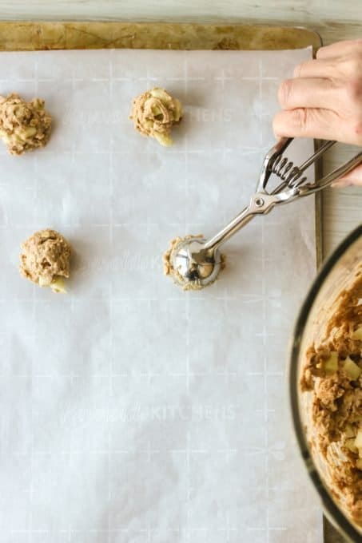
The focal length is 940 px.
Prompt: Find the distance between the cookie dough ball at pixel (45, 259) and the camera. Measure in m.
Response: approx. 0.651 m

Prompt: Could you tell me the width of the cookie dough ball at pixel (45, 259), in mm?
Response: approx. 35 mm

